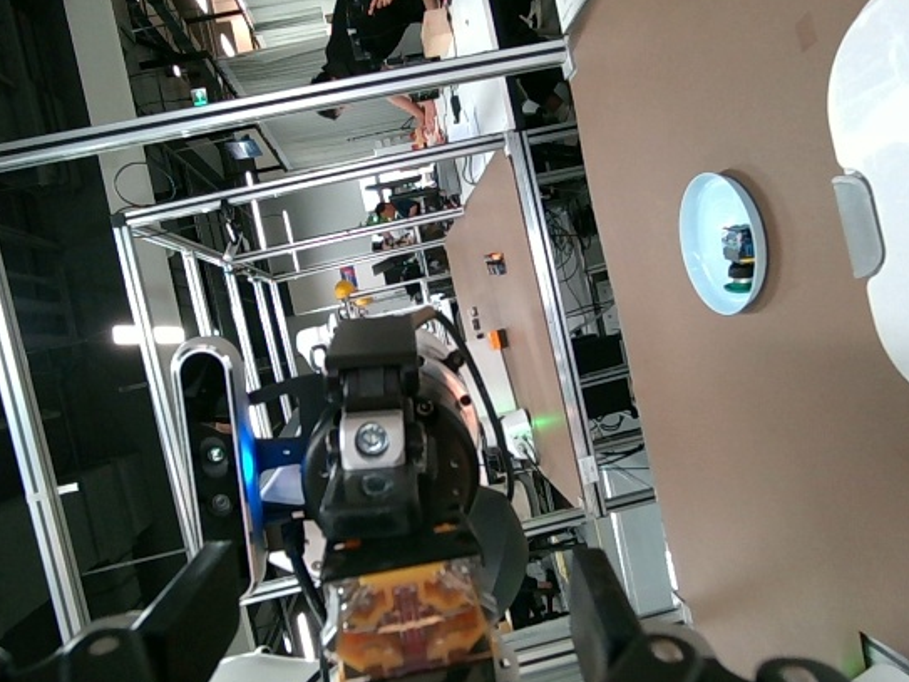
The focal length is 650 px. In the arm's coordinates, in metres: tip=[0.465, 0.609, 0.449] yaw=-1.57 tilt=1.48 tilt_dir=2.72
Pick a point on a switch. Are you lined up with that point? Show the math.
Switch: pixel (409, 624)
Spot straight below the gripper: right of the image
Offset right in the image ≈ 0.010 m (measured in the arm's xy plane; from this camera angle, the point appears left of the landing spot)
Offset up in the image ≈ 0.025 m
Image right, in the arm's axes = (cos(yaw), sin(yaw)) = (cos(-1.57), sin(-1.57)) = (0.001, -1.000)
Image up, in the arm's axes = (-sin(yaw), cos(yaw)) = (1.000, 0.001)
Move = offset right * image right + offset up * image up = 0.010 * (0.001, -1.000) + 0.025 * (1.000, 0.001) = (0.025, -0.010) m
Target = tip + move = (0.465, 0.609) + (0.025, -0.010) = (0.490, 0.599) m
Length of the move = sqrt(0.025^2 + (-0.010)^2) = 0.027 m
Lined up (within 0.02 m)? 0.027 >= 0.02, so no
